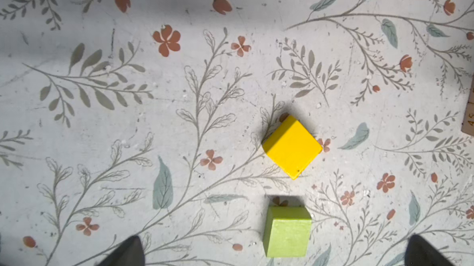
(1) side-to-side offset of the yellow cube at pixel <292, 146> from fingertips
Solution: Right by 15 millimeters
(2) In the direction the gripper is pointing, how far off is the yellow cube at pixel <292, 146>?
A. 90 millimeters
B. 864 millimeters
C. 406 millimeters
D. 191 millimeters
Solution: A
